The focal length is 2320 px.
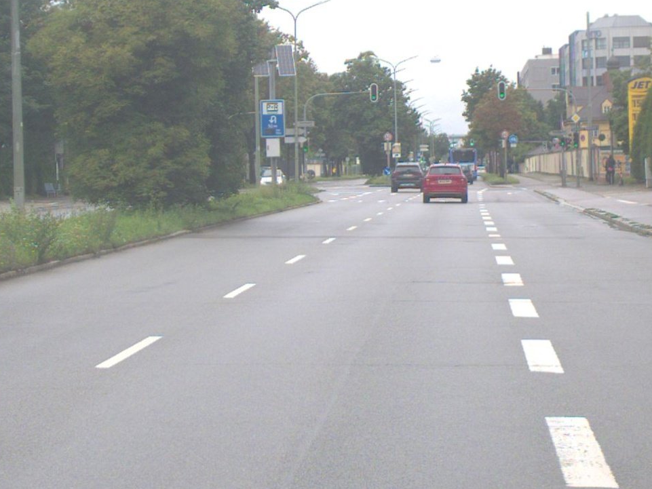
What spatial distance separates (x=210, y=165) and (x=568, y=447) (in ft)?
132

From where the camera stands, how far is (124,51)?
52066mm

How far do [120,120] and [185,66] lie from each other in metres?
1.96

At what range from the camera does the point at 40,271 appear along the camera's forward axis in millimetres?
30705

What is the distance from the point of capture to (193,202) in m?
53.5

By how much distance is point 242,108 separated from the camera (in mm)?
58317

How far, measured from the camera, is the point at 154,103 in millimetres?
53547

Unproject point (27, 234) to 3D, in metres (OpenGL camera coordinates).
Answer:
(-4.14, 0.14, -32.13)

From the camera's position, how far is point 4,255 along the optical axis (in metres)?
28.6

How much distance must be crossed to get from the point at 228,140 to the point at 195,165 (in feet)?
6.49

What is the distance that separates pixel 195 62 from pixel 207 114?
1.35 metres

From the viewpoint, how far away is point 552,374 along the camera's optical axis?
16.8 m

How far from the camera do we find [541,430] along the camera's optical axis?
1329cm

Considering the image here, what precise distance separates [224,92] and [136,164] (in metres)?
2.95

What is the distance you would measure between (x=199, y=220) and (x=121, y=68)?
13.9 ft

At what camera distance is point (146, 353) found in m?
18.4

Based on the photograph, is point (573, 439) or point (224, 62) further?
point (224, 62)

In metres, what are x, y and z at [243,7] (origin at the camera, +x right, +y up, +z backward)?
(-1.85, 5.32, -52.41)

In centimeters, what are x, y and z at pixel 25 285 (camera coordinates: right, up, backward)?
(-370, -50, -2853)
